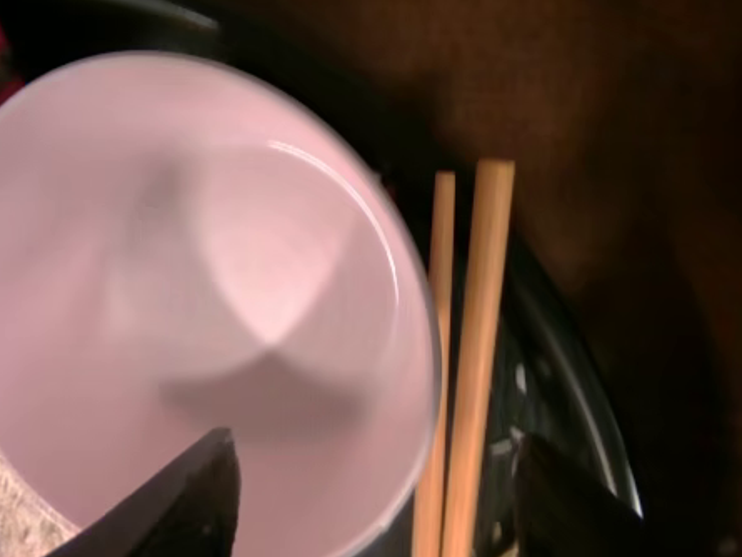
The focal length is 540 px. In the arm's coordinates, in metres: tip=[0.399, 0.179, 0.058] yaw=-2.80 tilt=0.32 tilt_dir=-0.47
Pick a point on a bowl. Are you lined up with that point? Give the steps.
Bowl: at (180, 272)
Spot straight below the gripper: (396, 386)
Offset right in the image: about -0.068 m
Offset up in the image: about 0.018 m
Image right, in the arm's axes = (cos(yaw), sin(yaw)) = (cos(-2.80), sin(-2.80)) = (-0.942, -0.335)
Image up, in the arm's axes = (-sin(yaw), cos(yaw)) = (0.335, -0.942)
Move = offset right * image right + offset up * image up = -0.068 * (-0.942, -0.335) + 0.018 * (0.335, -0.942) = (0.070, 0.006) m
Target = tip + move = (0.399, 0.179) + (0.070, 0.006) = (0.469, 0.185) m
Length of the move = sqrt(0.070^2 + 0.006^2) = 0.070 m
Lined up (within 0.02 m)? 0.070 >= 0.02, so no
